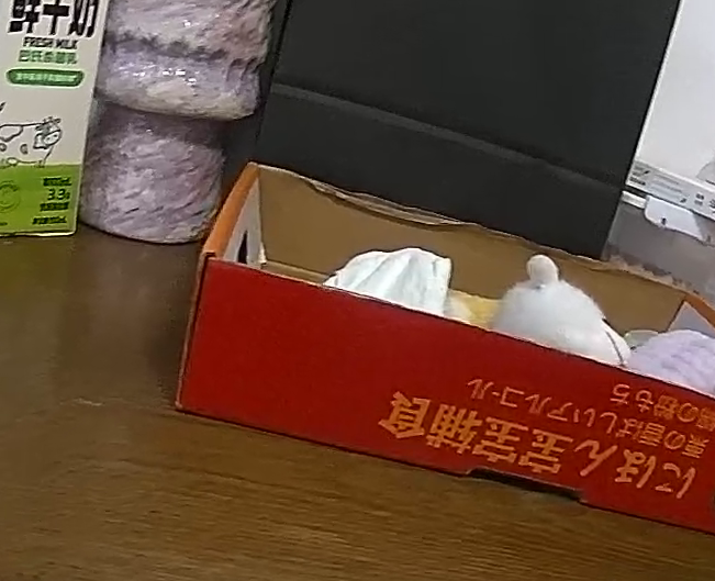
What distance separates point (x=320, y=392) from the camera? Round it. approximately 13 inches
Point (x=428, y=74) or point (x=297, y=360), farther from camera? point (x=428, y=74)
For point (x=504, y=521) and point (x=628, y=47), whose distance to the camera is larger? point (x=628, y=47)
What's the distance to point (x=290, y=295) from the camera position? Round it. approximately 13 inches
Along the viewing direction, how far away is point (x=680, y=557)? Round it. approximately 14 inches
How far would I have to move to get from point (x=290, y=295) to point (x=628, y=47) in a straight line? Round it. approximately 13 inches
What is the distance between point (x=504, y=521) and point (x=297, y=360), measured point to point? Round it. approximately 4 inches
